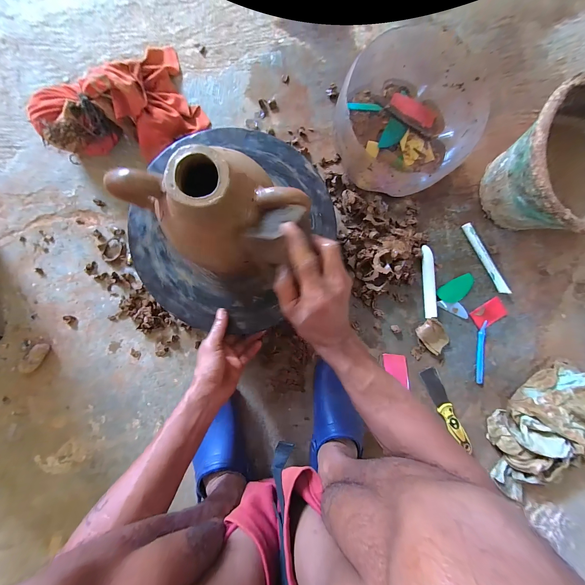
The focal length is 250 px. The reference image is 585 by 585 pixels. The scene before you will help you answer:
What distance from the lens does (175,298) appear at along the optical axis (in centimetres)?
41.7

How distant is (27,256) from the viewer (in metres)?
0.48

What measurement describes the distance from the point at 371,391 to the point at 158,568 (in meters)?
0.25

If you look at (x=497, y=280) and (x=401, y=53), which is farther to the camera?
(x=497, y=280)

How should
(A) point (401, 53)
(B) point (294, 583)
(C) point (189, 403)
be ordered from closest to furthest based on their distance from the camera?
(B) point (294, 583) < (C) point (189, 403) < (A) point (401, 53)

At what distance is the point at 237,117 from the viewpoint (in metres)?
0.51

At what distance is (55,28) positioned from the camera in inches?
18.71

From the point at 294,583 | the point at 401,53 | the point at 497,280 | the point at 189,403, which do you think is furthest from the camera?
the point at 497,280

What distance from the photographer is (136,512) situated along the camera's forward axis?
11.24 inches

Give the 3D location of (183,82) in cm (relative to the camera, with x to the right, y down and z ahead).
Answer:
(-21.9, -41.9, 49.4)

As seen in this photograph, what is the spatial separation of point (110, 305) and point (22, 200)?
258mm

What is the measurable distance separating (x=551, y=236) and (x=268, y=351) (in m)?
0.64

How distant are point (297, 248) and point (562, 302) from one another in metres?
0.66

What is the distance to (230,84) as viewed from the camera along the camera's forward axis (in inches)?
19.75

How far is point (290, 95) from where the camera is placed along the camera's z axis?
509 millimetres

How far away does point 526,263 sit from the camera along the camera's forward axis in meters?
0.54

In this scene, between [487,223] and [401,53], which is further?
[487,223]

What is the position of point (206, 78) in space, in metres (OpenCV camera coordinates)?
(-0.172, -0.429, 0.496)

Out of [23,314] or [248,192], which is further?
[23,314]

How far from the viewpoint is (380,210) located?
518 millimetres

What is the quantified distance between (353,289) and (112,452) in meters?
0.58

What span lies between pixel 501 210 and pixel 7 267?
971mm

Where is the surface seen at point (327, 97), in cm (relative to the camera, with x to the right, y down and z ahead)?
(7.3, -40.5, 51.4)
